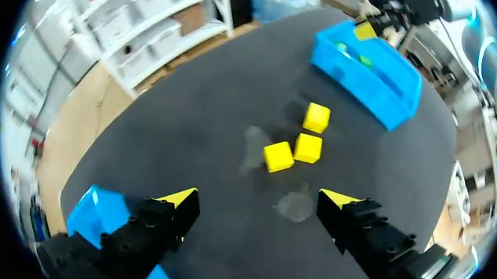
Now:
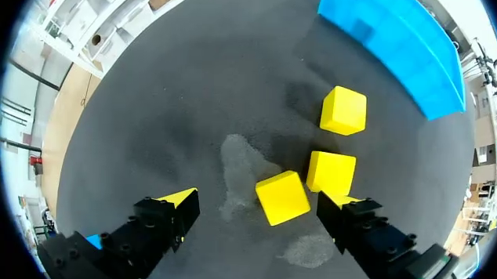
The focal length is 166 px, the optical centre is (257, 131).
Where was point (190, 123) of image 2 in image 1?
[228, 118]
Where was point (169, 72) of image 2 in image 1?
[216, 88]
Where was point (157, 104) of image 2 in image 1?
[207, 105]
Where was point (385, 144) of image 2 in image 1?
[348, 142]
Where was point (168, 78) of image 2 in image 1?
[215, 92]
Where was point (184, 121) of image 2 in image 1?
[225, 116]
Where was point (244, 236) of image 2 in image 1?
[253, 187]
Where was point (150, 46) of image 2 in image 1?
[202, 69]
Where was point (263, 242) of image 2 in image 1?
[264, 193]
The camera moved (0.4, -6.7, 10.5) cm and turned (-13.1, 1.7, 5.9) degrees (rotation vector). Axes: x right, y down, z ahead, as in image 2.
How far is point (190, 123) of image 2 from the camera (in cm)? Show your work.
Same point in image 1: (228, 118)
Lens distortion: small
Without the rotation = (228, 118) rotated by (13.1, -1.7, -5.9) degrees = (218, 82)
Parallax in y = 82 - 123 = -41 px
Pixels from centre = 82 - 131 = -49 px
Depth = (focal length · move down - pixels from centre · move ahead) / parallax = (166 · (-6.7) - (-49) · 10.5) / (-41) = (-1112.2 - (-514.5)) / (-41) = -597.7 / (-41) = 14.6 cm
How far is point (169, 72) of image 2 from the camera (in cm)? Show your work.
Same point in image 1: (216, 88)
Lens distortion: too large to triangulate
Depth ≈ 15.6 cm
